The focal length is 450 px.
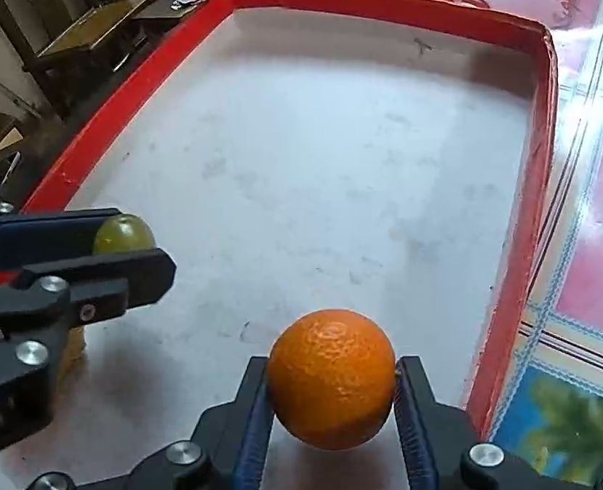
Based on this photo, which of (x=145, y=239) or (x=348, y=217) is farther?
(x=348, y=217)

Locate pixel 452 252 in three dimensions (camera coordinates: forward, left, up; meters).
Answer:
(0.156, -0.055, -0.003)

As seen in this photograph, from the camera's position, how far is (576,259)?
0.14 meters

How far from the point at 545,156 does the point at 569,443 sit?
0.10 meters

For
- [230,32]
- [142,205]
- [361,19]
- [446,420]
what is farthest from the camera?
[230,32]

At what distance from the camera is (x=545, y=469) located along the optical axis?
4.25 inches

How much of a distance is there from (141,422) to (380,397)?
0.09 metres

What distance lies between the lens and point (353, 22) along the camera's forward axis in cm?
24.0

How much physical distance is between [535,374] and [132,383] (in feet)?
0.47

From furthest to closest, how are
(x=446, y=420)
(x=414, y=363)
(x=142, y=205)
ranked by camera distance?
(x=142, y=205), (x=414, y=363), (x=446, y=420)

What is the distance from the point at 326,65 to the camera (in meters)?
0.24

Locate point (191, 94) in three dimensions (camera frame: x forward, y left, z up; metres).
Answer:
(0.247, 0.065, 0.088)

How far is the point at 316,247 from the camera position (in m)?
0.17

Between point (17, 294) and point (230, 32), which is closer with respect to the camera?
point (17, 294)

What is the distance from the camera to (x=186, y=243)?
185mm

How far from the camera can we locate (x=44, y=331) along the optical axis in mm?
90

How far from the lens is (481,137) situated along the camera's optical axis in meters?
0.18

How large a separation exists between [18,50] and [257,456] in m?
1.74

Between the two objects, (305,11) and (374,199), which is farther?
(305,11)

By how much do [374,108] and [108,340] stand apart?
0.16 metres

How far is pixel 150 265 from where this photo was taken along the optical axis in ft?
0.44

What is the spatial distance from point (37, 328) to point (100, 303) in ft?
0.08

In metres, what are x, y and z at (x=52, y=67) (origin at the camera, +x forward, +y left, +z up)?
(1.288, 0.869, 0.612)
